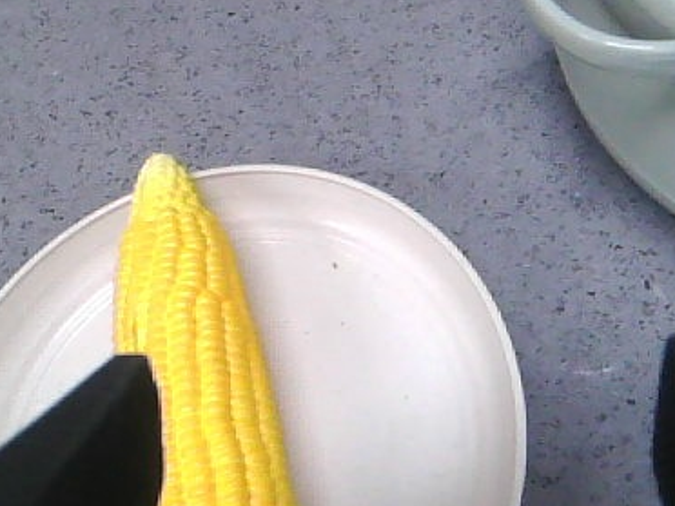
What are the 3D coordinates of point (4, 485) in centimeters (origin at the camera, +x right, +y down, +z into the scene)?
(-3.0, 2.1, 8.7)

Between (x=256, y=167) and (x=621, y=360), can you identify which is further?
(x=256, y=167)

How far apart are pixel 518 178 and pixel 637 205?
47mm

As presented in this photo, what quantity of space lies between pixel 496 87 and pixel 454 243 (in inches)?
3.02

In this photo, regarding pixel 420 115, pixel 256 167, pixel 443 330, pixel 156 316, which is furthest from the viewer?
pixel 420 115

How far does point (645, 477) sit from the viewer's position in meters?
0.292

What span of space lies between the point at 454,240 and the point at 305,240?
0.057 m

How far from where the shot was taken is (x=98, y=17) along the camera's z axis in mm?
428

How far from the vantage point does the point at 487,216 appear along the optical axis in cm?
34.5

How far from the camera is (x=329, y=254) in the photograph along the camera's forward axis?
335 millimetres

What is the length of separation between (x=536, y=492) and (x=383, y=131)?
155mm

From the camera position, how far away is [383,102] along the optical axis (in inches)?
14.90

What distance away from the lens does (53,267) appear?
1.103 ft

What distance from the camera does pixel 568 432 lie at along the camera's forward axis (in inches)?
11.90

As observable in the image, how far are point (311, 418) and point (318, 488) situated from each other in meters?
0.024

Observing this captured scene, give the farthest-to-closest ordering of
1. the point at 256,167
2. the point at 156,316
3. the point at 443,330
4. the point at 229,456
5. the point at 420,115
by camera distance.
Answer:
the point at 420,115, the point at 256,167, the point at 443,330, the point at 156,316, the point at 229,456

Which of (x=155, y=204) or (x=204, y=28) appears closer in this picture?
(x=155, y=204)

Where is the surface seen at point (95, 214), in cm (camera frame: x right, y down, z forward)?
(-8.9, -1.5, 34.1)

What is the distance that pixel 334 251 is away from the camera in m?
0.334

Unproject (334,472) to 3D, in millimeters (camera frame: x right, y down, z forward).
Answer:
(0, 71, 303)

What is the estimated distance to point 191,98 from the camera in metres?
0.396

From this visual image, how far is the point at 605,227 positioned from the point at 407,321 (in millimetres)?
85

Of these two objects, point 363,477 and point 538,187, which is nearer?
point 363,477
